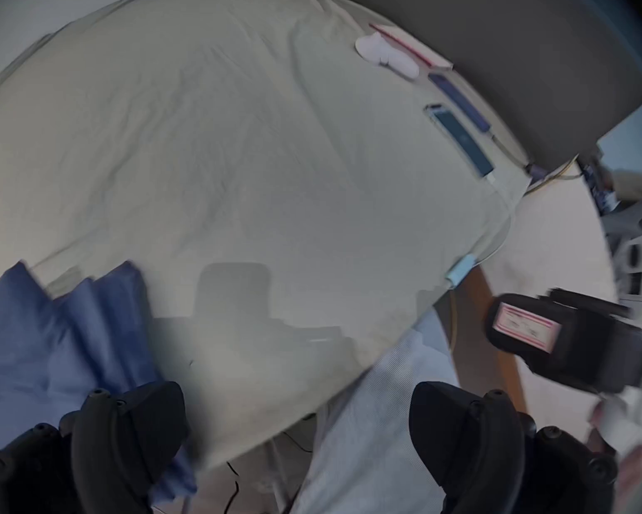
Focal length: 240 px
What distance separates point (126, 125) from the camera? Measure in inches.
6.7 inches.
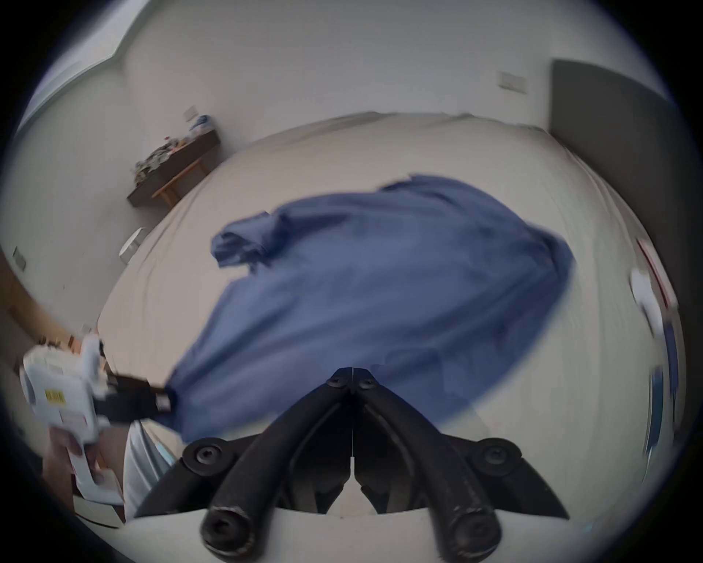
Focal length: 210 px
What distance separates point (520, 187) from the camera? Measure in inches.
14.0 inches.
